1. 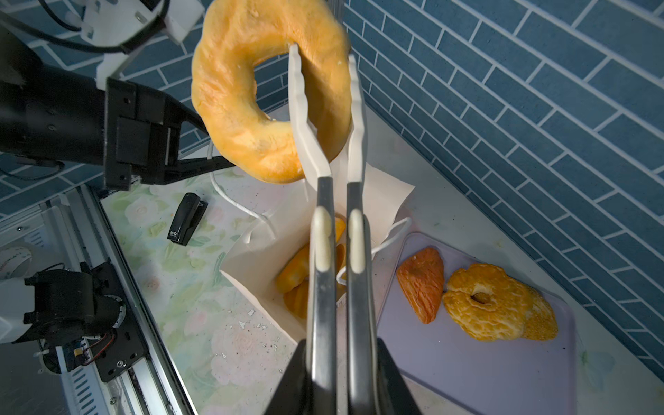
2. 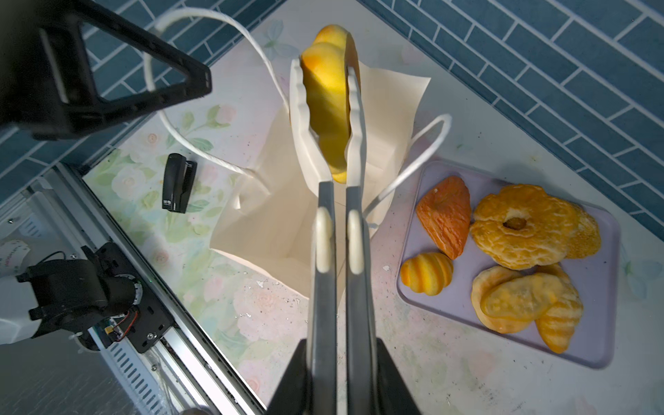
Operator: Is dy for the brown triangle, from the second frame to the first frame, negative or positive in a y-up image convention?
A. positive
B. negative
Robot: B.
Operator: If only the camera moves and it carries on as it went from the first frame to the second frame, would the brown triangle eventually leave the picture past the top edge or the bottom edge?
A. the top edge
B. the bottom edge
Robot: A.
